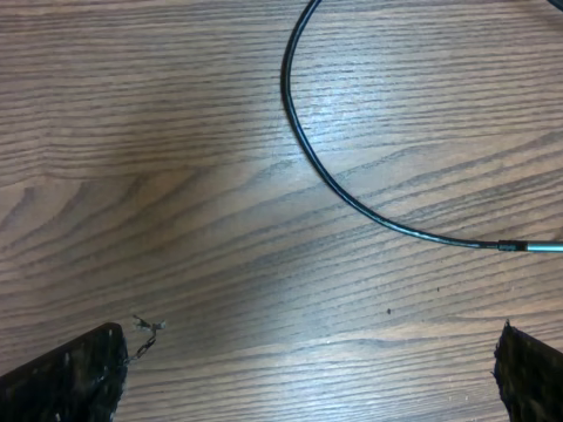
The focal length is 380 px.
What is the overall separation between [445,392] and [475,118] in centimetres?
19.4

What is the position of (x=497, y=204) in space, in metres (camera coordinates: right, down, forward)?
(0.146, -0.004, 0.244)

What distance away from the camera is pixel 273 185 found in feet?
0.771

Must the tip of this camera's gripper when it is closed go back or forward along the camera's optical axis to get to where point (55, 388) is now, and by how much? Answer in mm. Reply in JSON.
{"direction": "back", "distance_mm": 22}

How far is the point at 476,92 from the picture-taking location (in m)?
0.231

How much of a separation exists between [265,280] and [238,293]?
19mm

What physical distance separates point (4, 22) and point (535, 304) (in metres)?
0.372

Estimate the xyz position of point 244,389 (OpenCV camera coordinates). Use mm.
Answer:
(-24, 119, 257)

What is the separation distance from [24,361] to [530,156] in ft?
1.141

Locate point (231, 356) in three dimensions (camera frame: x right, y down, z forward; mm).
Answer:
(-32, 95, 252)

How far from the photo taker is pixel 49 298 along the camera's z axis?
0.240 m

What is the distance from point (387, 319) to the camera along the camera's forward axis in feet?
0.832

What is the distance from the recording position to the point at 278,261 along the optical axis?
0.243 m

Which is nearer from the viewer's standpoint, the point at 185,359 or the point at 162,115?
the point at 162,115

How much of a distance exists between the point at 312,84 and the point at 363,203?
0.079 meters

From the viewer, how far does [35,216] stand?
23.2cm

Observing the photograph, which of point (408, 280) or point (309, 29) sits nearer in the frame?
point (309, 29)

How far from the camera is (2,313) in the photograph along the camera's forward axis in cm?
24.0

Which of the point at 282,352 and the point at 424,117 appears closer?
the point at 424,117

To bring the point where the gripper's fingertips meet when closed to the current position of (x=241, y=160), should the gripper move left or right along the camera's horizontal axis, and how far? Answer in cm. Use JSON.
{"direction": "left", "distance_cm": 3.2}

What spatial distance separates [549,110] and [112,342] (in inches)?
10.88

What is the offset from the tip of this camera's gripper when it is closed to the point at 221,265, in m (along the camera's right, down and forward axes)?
(-0.045, 0.000, 0.147)

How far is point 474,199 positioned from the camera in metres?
0.242

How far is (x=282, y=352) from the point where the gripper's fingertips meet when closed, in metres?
0.170

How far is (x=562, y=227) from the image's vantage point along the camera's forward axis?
24.9cm
